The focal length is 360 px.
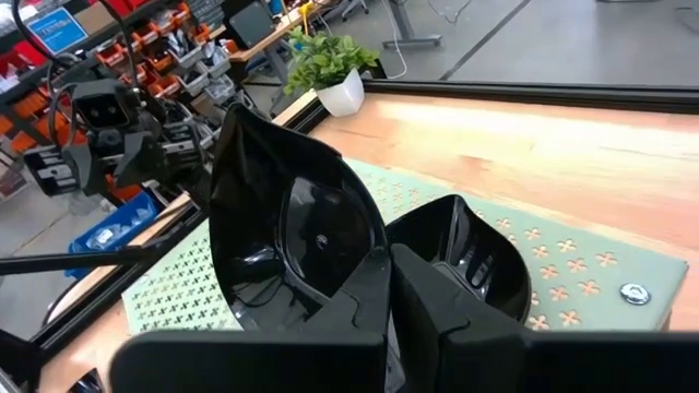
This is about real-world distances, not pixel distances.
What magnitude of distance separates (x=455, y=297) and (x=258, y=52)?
92.67 inches

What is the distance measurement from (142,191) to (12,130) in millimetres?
729

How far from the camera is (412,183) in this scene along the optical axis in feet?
0.834

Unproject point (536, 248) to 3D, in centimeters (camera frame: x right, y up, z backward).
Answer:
(8.8, -2.4, -16.8)

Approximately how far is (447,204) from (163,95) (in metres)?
2.209

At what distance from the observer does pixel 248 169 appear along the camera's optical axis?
0.450 feet

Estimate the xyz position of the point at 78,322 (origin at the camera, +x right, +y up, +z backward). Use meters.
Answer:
(-0.448, -0.205, -0.574)

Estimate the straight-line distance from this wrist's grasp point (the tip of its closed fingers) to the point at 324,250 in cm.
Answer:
3.1

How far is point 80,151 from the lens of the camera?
40.1 centimetres

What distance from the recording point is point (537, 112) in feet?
1.486

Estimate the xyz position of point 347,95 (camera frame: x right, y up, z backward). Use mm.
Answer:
(-8, 190, -659)

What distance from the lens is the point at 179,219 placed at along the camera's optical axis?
66.2 cm

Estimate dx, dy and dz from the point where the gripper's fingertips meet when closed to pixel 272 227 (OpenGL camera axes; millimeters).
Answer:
(-42, 7, -32)

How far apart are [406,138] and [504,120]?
0.144 m

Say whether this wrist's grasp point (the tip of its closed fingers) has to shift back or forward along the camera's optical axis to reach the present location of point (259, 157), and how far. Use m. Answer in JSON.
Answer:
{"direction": "forward", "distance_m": 0.026}

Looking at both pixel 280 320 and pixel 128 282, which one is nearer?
pixel 280 320

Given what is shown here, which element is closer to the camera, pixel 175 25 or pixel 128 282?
pixel 128 282

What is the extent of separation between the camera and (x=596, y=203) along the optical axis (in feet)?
1.064

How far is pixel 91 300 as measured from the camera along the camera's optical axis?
1.979 feet

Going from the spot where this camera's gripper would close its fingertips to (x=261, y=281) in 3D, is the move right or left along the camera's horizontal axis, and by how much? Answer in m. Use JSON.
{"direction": "left", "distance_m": 0.047}

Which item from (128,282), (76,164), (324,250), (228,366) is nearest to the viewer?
(228,366)

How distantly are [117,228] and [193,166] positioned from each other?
2.100 m

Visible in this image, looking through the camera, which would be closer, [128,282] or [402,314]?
[402,314]

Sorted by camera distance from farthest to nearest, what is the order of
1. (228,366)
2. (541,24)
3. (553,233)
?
(541,24) → (553,233) → (228,366)

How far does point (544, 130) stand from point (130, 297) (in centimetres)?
47.6

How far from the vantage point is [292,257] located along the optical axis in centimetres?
14.0

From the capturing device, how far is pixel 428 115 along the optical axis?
1.882 feet
